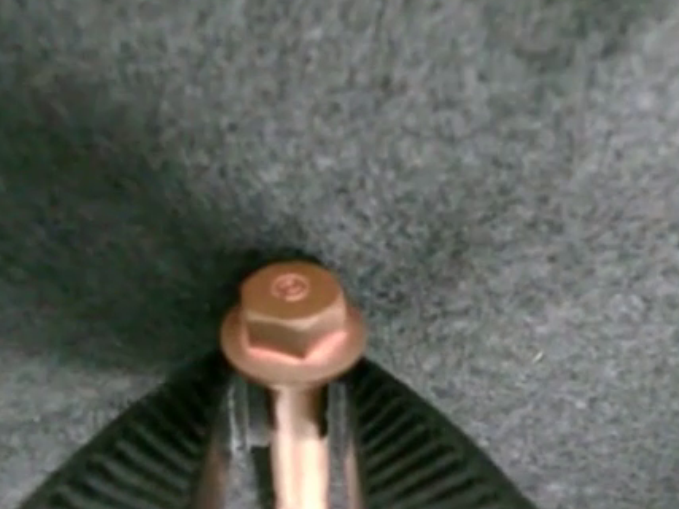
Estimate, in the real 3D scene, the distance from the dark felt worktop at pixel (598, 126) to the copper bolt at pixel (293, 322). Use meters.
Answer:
0.059 m.
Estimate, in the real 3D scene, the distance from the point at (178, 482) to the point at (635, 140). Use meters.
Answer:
0.089 m.
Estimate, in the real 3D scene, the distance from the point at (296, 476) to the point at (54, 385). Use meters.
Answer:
0.049 m.
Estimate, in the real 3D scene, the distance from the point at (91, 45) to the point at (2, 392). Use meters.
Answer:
0.072 m.
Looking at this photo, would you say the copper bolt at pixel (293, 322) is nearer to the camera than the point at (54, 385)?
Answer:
Yes.
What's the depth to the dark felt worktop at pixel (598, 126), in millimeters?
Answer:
119 mm.
